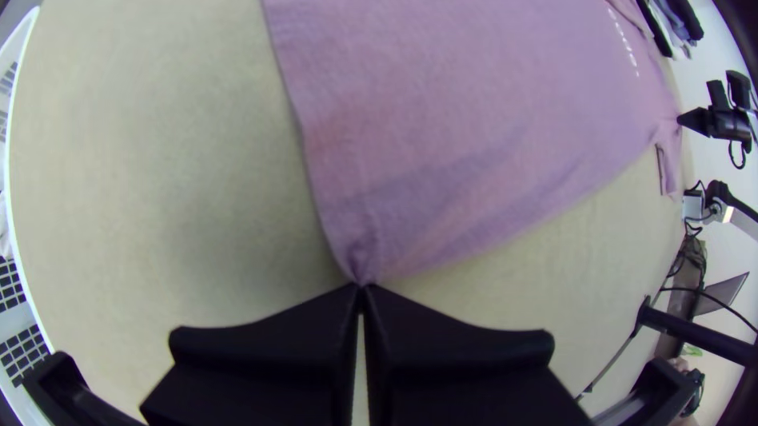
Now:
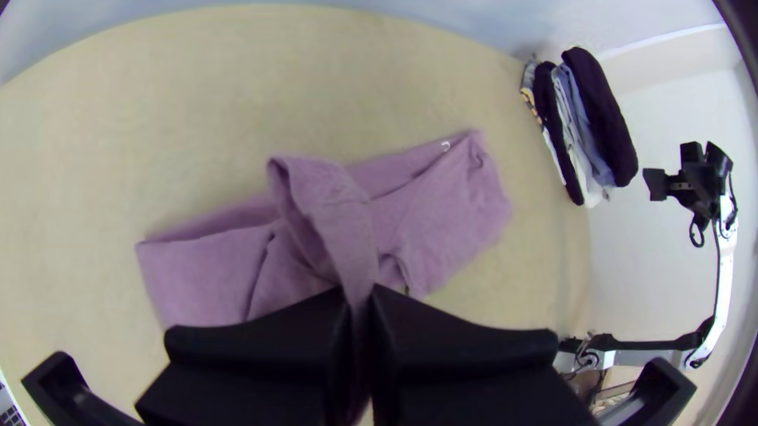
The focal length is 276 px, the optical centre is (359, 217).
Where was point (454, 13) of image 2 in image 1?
out of view
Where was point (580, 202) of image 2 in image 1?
[668, 53]
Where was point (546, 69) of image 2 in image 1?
out of view
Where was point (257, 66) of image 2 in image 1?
out of view
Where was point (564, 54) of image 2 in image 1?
out of view
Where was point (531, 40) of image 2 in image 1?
out of view
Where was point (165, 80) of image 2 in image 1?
out of view
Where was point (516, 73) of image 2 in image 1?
out of view
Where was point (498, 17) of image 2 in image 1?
out of view
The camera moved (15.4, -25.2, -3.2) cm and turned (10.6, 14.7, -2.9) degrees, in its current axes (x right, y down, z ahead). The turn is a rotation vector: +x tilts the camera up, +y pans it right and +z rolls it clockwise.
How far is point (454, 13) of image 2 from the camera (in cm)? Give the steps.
In image 1: out of view, so can't triangulate
Estimated depth ≈ 41.0 cm
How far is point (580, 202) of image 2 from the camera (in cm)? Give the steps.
In image 1: (668, 53)
Lens distortion: too large to triangulate
Estimated depth ≈ 47.6 cm
